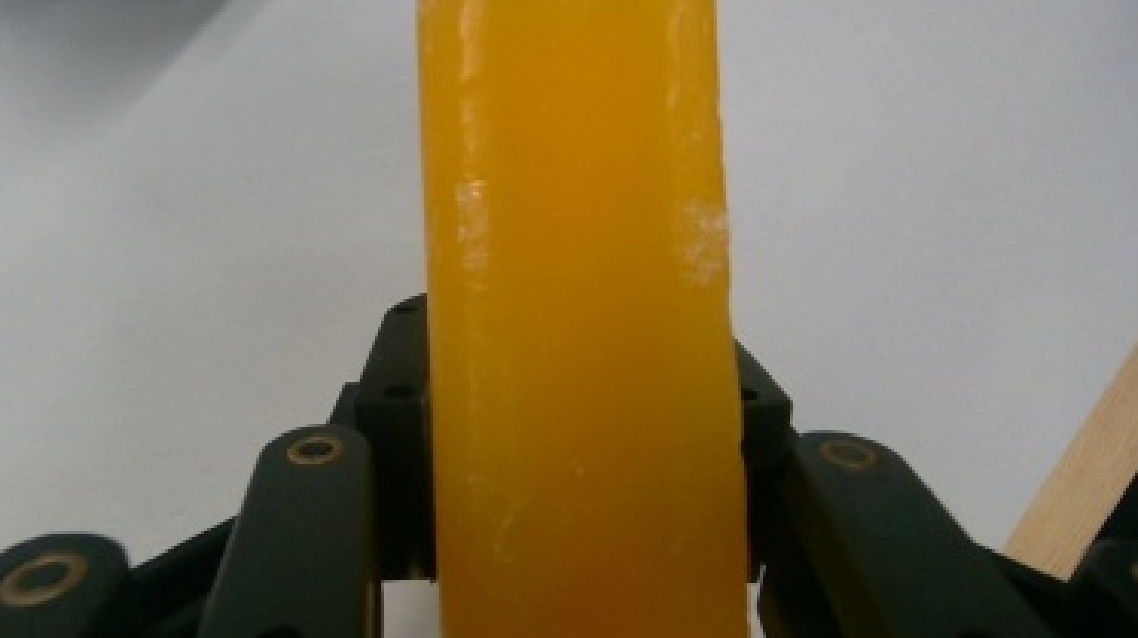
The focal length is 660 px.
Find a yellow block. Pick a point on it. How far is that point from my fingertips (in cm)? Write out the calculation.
Where the fingertips would meet: pixel (559, 378), depth ~ 11.2 cm
Yellow block: pixel (587, 431), depth ~ 7.3 cm
Ahead = object depth - fingertip depth = 7.3 - 11.2 = -3.9 cm
Right of the fingertips ~ 0.0 cm
Down from the fingertips ~ 0.5 cm
Straight-line distance = sqrt(ahead**2 + right**2 + down**2) = sqrt((-3.9)**2 + 0.0**2 + 0.5**2) = 3.9 cm
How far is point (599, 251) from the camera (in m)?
0.07
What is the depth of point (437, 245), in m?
0.08
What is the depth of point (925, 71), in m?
0.18
